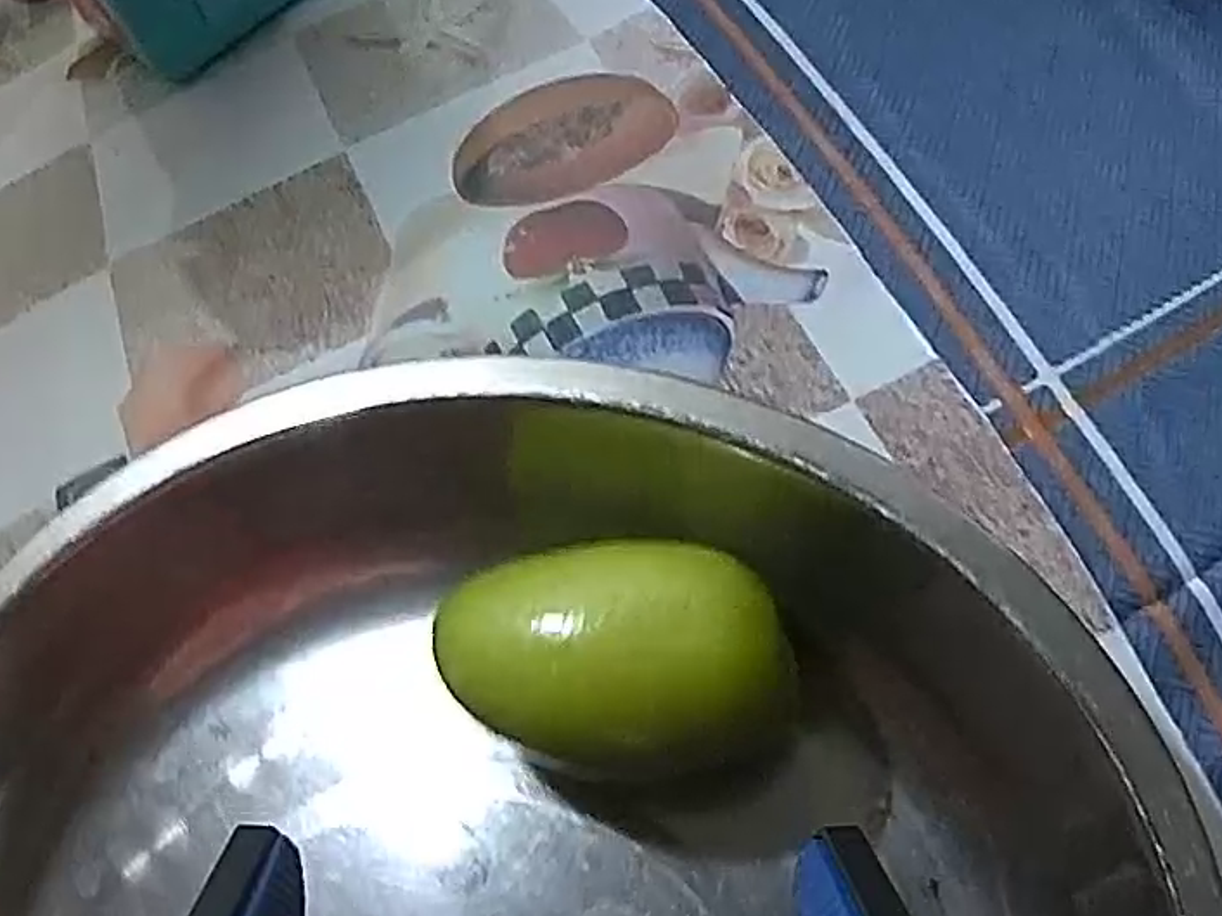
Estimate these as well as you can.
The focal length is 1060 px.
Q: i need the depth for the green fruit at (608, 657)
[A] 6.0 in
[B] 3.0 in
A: A
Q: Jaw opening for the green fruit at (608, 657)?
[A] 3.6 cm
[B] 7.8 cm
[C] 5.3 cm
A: A
